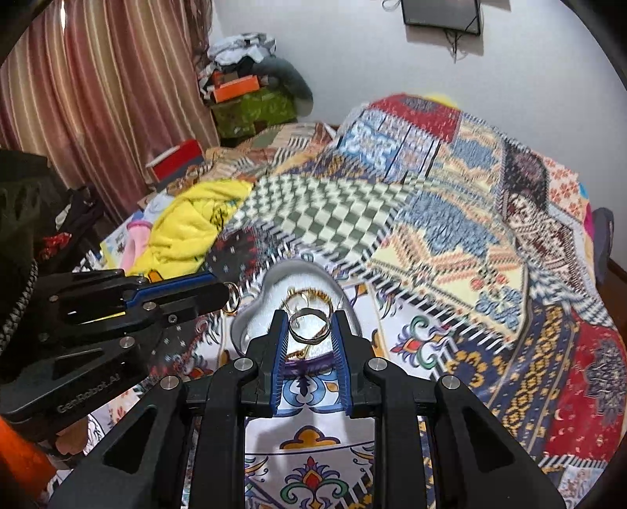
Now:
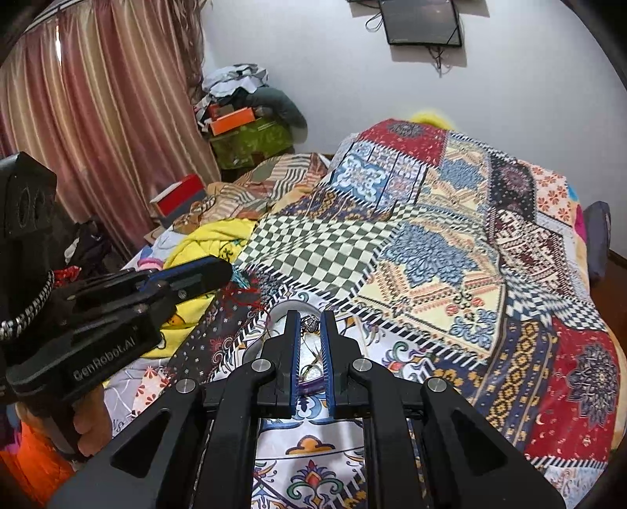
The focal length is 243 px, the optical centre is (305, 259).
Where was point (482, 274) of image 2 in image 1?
[505, 250]
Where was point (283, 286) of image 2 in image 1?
[283, 245]
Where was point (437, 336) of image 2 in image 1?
[462, 312]
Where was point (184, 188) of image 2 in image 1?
[182, 153]
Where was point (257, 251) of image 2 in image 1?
[255, 210]
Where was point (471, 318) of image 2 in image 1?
[497, 295]
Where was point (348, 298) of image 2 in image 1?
[359, 262]
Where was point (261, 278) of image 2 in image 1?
[258, 236]
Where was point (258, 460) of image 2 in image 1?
[246, 455]
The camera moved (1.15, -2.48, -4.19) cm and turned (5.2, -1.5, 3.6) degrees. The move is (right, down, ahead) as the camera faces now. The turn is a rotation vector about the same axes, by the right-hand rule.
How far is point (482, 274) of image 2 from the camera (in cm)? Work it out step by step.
Same point in image 1: (505, 250)
Lens distortion: too large to triangulate
Depth ≈ 24.4 cm
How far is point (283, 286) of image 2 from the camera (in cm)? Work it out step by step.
Same point in image 1: (283, 245)
Lens distortion: small
Corrected for the turn = (283, 245) rotated by (-5.2, 1.5, -3.6) degrees = (289, 268)
Shift in y = 268 - 286 = -18 px
Pixels from centre = 268 - 259 = 9 px
Depth = (focal length · move down - pixels from centre · move ahead) / shift = (243 · (-2.48) - 9 · (-4.19)) / (-18) = (-602.64 - (-37.71)) / (-18) = -564.93 / (-18) = 31.4 cm
